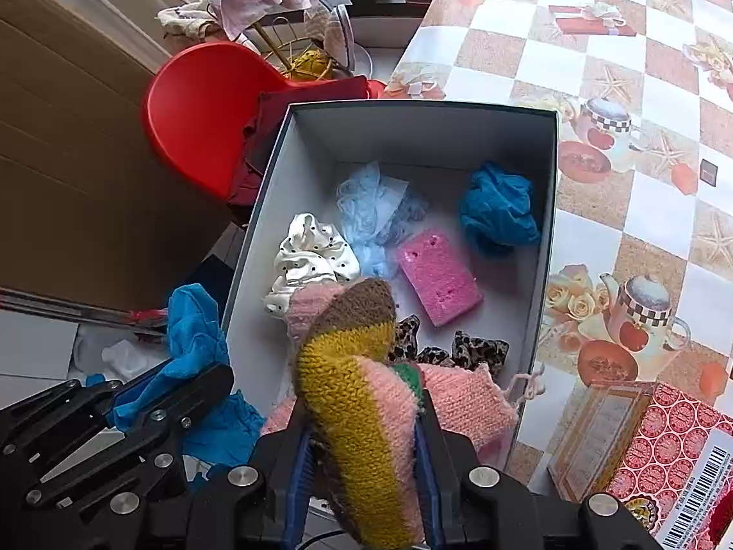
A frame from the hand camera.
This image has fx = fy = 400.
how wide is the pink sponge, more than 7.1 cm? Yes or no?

no

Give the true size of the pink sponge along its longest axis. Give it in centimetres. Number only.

7.2

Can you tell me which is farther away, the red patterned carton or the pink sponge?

pink sponge

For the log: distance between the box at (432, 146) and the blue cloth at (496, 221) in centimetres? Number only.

9.4

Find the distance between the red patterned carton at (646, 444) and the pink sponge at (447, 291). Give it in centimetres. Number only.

19.0

